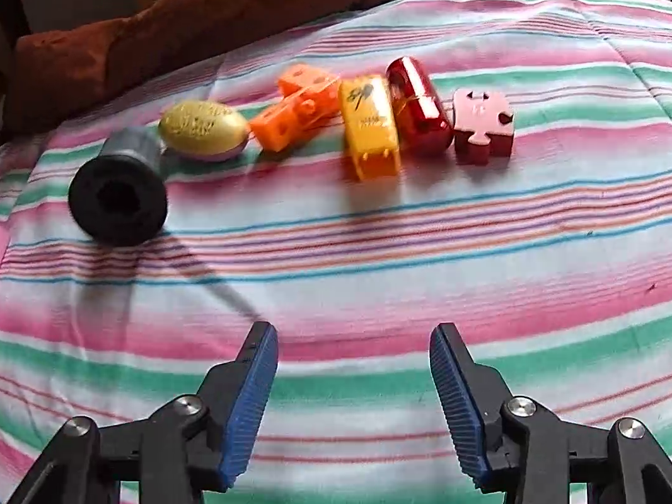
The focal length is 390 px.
Query: Give the pixel coordinates of a red capsule.
Result: (418, 106)
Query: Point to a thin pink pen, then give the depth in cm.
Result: I can't spot any thin pink pen.
Query: Give the pixel coordinates of an orange block.
Result: (299, 106)
Query: Tell me if the yellow block would slide into a 1 centimeter opening without touching the sides.
Result: No.
